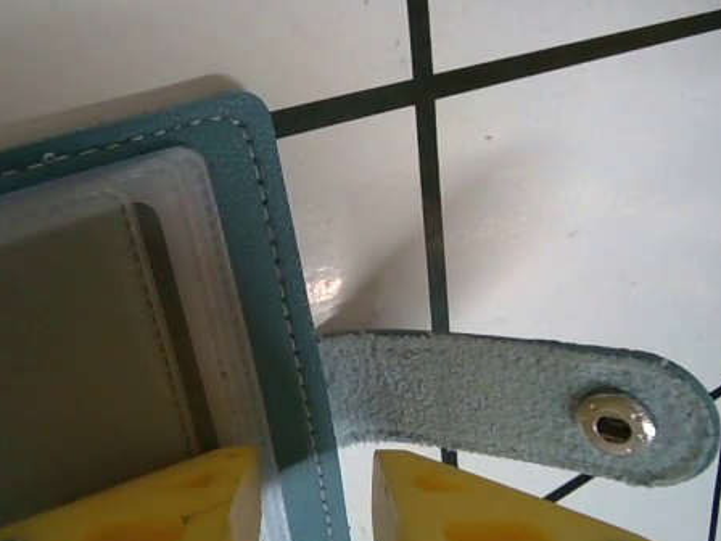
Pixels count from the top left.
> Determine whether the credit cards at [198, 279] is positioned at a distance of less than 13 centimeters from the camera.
yes
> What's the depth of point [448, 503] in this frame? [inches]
Approximately 2.9 inches.
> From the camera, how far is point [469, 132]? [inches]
That's 4.2 inches.
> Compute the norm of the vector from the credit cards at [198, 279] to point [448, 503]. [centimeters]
Estimated: 4.1 centimeters.
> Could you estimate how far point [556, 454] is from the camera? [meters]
Roughly 0.097 meters from the viewpoint.
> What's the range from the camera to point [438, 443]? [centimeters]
Close to 10.5 centimeters.
